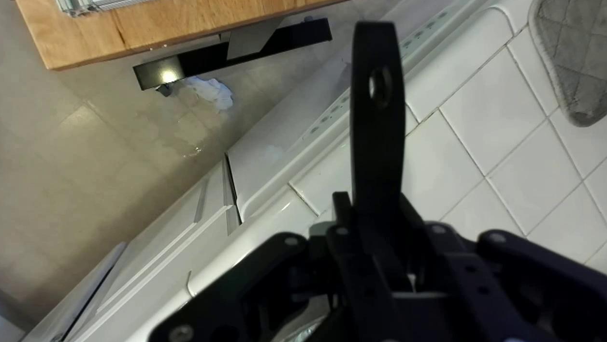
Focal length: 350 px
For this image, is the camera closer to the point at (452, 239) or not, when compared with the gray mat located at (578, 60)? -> yes
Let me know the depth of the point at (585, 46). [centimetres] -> 42.5 cm
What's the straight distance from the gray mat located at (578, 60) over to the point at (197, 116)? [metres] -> 1.080 m
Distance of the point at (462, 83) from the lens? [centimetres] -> 40.7 cm
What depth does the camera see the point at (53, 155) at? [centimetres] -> 116.9 cm
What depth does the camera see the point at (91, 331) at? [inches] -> 21.0 in
